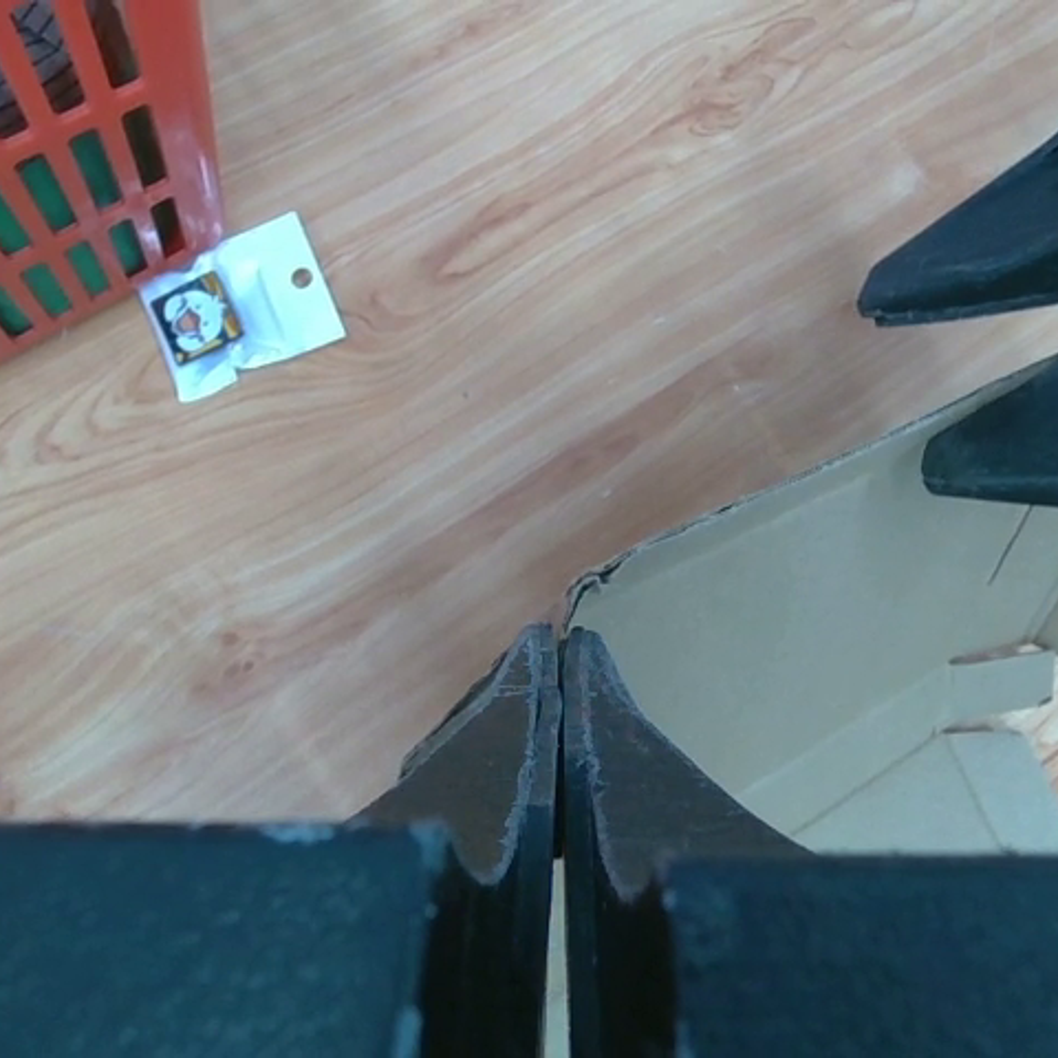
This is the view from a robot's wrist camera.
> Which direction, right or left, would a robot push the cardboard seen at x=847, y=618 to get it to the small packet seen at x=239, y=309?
left
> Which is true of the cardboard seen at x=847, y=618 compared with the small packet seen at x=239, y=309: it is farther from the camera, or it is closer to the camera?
closer
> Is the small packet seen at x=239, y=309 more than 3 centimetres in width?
yep
